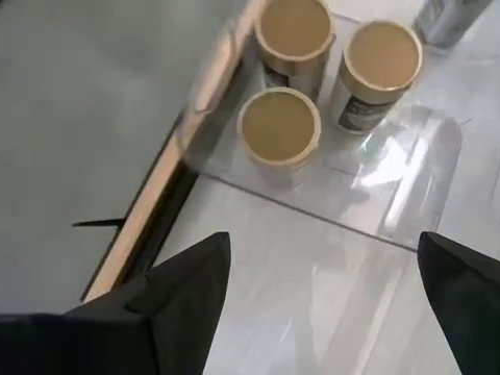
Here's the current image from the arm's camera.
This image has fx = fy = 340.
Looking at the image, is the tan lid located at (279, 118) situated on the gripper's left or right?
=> Left
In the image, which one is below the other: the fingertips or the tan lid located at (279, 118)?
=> The fingertips
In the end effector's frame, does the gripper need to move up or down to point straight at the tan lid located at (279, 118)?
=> Up
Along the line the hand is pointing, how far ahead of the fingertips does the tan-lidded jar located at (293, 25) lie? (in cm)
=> 17.6 cm
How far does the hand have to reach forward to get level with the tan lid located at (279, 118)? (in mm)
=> 137 mm
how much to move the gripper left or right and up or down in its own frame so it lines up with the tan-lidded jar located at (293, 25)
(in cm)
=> Left by 1.3 cm / up by 8.5 cm
